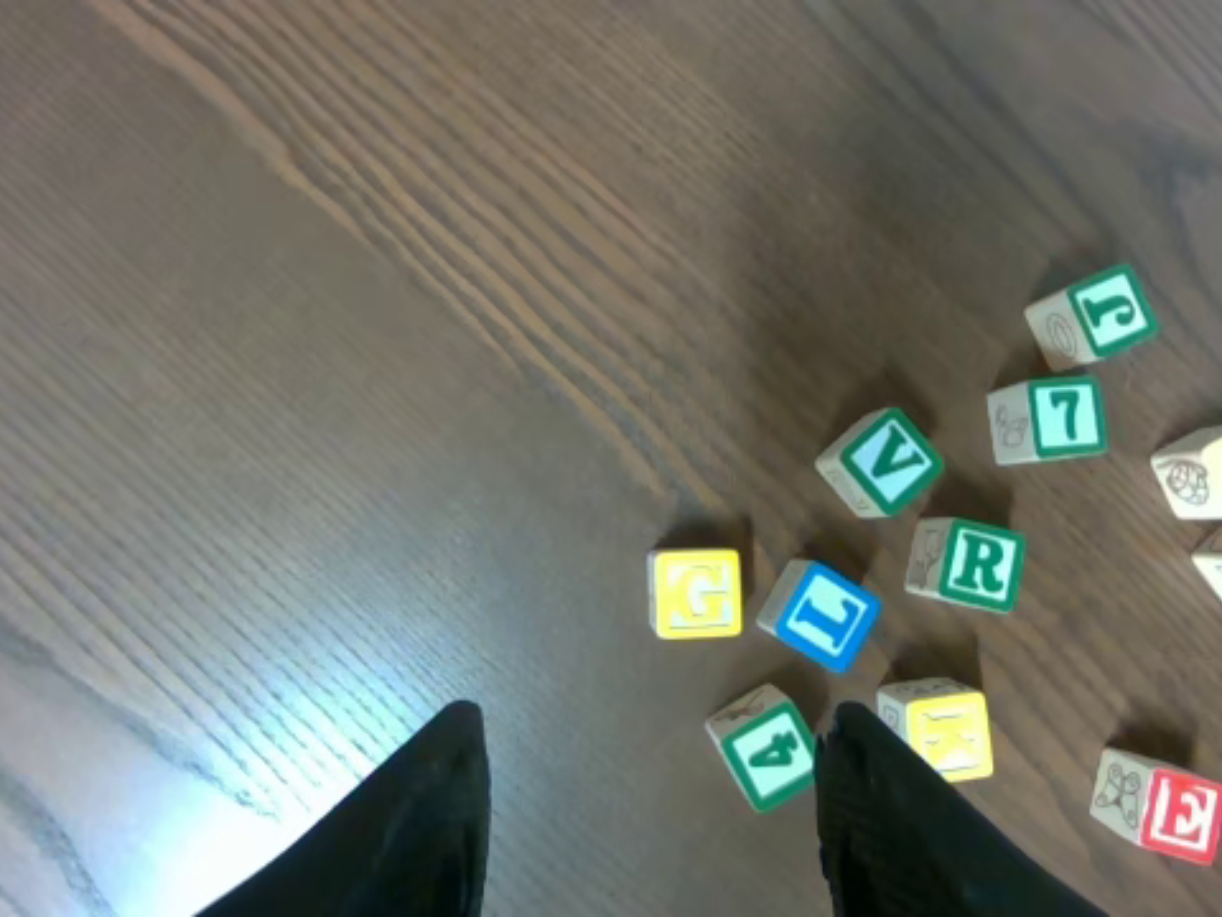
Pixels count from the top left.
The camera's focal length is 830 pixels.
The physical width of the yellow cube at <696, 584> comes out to 1.3 inches.
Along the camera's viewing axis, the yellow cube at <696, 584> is 11.5 inches out.
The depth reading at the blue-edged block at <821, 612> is 11.6 inches.
